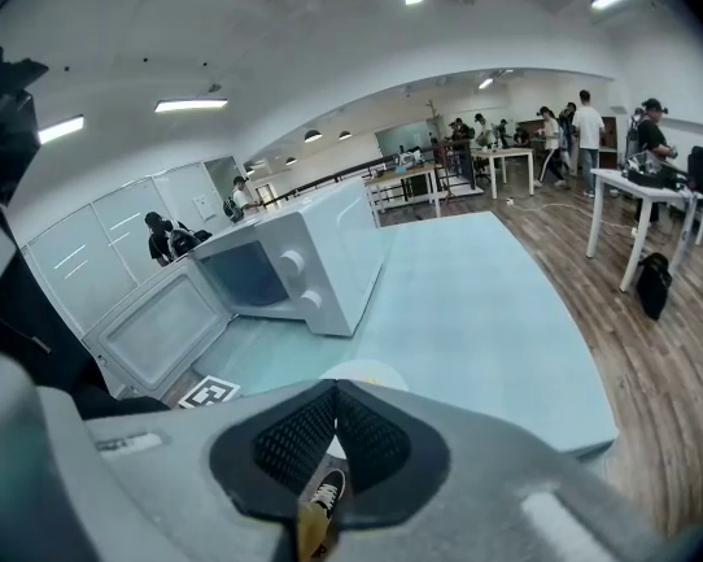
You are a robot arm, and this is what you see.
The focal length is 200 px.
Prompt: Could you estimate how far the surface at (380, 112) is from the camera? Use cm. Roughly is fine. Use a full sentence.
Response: In camera coordinates, the surface at (380, 112) has a depth of 354 centimetres.

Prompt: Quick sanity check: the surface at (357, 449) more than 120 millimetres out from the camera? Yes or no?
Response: No.

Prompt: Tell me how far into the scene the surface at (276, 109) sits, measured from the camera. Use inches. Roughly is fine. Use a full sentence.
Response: From the viewpoint of this photo, the surface at (276, 109) is 110 inches away.

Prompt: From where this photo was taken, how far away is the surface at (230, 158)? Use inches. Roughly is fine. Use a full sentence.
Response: In camera coordinates, the surface at (230, 158) has a depth of 133 inches.

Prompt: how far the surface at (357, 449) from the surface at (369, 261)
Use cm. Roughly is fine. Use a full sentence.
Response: The direct distance between the surface at (357, 449) and the surface at (369, 261) works out to 40 centimetres.

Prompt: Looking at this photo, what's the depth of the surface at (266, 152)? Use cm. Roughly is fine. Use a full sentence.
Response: The depth of the surface at (266, 152) is 365 centimetres.

